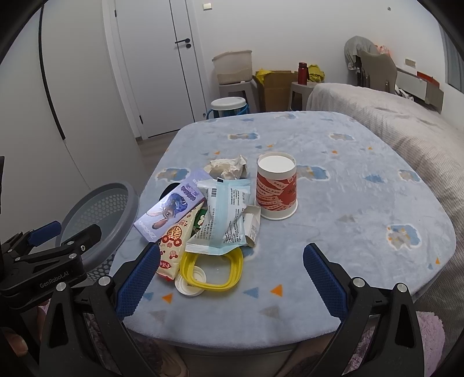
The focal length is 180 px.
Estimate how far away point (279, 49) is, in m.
1.31
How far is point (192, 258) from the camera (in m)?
0.21
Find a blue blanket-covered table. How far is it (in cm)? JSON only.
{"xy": [333, 185], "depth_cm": 29.8}
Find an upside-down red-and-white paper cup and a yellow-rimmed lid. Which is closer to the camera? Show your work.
Upside-down red-and-white paper cup: at (276, 188), depth ≈ 23.2 cm
Yellow-rimmed lid: at (232, 278), depth ≈ 19.5 cm
Depths: 19.5 < 23.2
Closer: yellow-rimmed lid
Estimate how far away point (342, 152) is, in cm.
37.8
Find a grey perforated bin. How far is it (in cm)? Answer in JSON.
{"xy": [98, 220], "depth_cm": 41.3}
